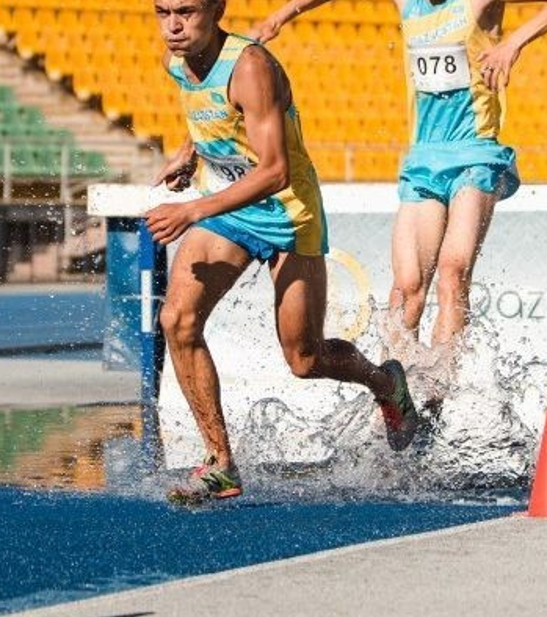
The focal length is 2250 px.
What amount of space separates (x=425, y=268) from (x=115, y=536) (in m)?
2.44

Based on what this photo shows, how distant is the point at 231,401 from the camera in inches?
410

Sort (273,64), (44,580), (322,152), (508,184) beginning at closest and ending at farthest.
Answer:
(44,580), (273,64), (508,184), (322,152)

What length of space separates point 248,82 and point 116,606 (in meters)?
2.45

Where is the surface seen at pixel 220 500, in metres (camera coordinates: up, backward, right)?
(-0.64, -7.53, -0.18)

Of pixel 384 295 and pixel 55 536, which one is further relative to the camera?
pixel 384 295

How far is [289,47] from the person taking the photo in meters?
31.8

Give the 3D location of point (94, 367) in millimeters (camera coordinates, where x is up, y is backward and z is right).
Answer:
(-423, -16257, -1289)

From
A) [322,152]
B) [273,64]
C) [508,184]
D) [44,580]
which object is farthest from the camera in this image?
[322,152]

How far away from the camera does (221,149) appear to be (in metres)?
7.50

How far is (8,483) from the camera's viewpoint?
27.8 feet

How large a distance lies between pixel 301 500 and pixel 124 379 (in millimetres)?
7324

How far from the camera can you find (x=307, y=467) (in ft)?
27.9

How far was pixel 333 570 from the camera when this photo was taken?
19.2 feet

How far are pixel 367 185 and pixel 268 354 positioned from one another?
3.04ft

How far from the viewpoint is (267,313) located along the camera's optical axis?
34.9 feet

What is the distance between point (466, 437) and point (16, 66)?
22.1 m

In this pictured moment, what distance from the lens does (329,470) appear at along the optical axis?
27.4 feet

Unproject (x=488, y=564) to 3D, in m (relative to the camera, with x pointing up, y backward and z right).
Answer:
(-0.67, -5.91, 0.56)

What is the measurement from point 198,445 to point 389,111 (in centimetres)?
2121

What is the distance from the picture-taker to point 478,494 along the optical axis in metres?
7.96

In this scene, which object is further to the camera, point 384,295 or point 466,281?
point 384,295

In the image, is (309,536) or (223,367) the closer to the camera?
(309,536)
